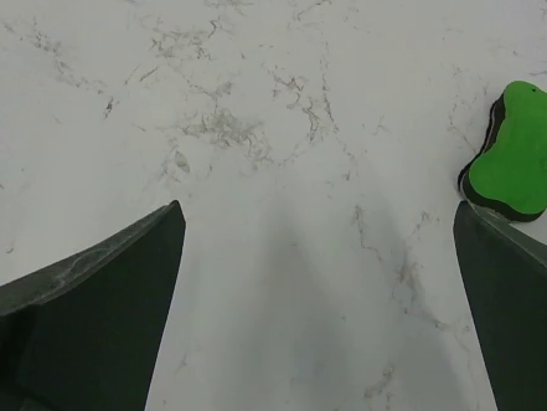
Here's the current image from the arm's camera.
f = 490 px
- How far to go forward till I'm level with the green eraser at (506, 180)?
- Roughly 1.9 in.
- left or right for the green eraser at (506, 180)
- Right.
